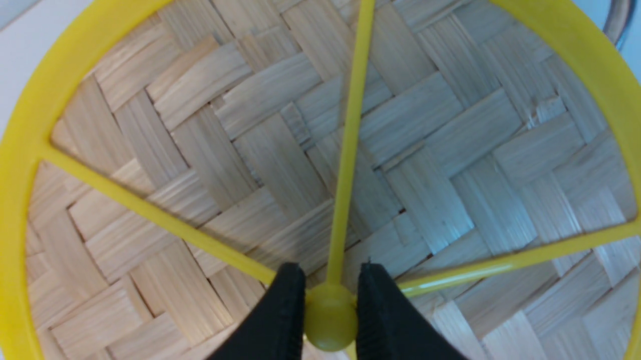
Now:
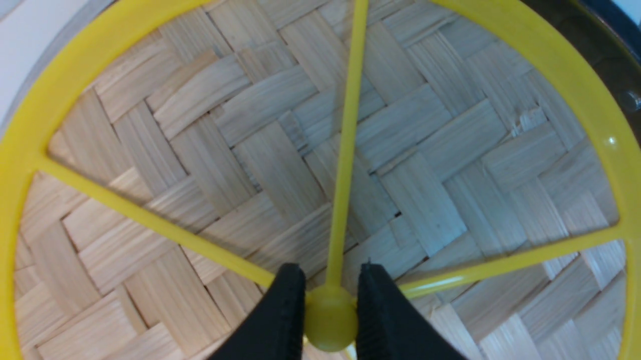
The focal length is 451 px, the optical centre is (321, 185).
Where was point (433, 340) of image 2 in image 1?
on the gripper
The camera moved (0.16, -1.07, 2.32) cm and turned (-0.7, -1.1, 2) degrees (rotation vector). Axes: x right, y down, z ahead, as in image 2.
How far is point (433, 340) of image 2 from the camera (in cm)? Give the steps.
Match in image 1: it moves with the camera, so can't triangulate
Depth by eye ≈ 8.1 cm
